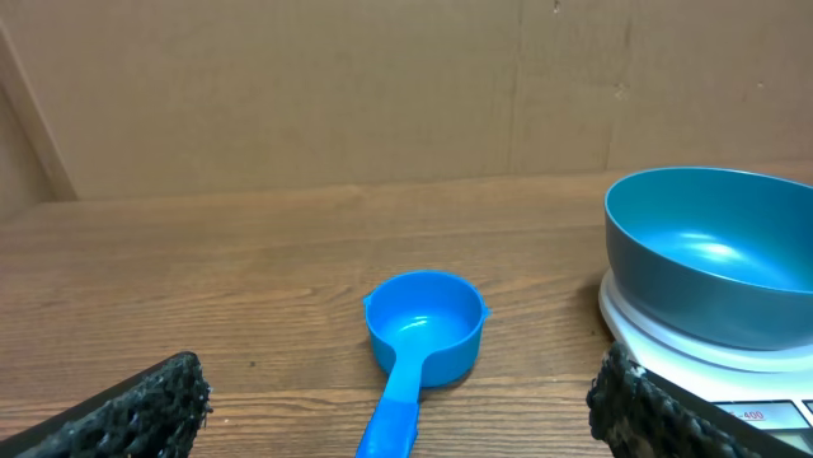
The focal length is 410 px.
Q: Report the horizontal and vertical correction that brings the gripper in line with the scale @ (755,382). [inches]
A: 8.6 inches to the right, 5.0 inches down.
Q: how far ahead along the gripper direction is the deep round blue bowl @ (709,227)
[inches]
A: 9.6 inches.
Q: Please say whether the small blue scoop @ (427,312) lies to the right of the robot's hand. Answer yes or no.
A: Yes.
Q: How far is the deep round blue bowl @ (709,227) laterally from where the fingertips are in inches?
A: 10.1 inches to the right.
Q: Along the approach axis only, how far from the fingertips to the small blue scoop @ (427,312) in inches?
A: 8.2 inches.
Q: How far forward until the jaws are level with the scale @ (755,382) in inches?
A: 4.6 inches.
